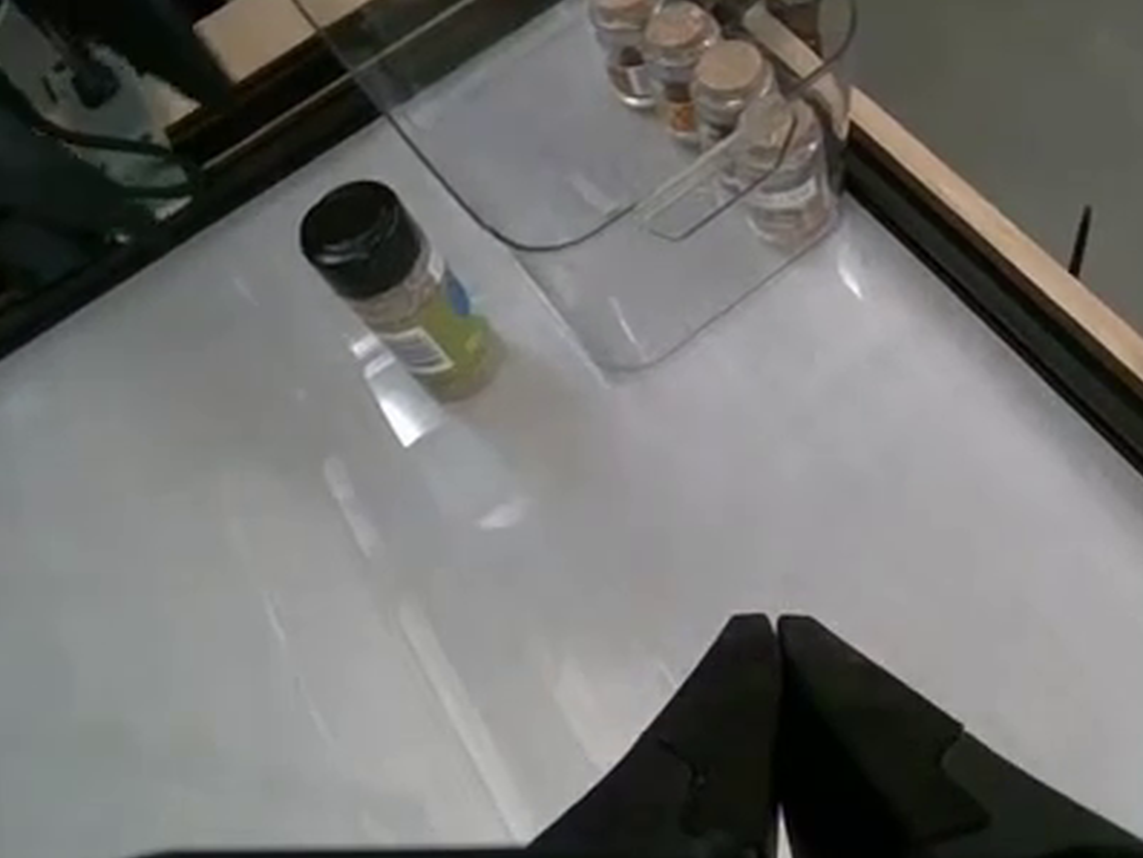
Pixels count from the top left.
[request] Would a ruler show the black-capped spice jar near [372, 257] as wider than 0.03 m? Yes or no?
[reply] yes
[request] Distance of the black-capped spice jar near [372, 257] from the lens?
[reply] 36.9 cm
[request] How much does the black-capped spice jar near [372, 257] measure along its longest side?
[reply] 11.1 cm
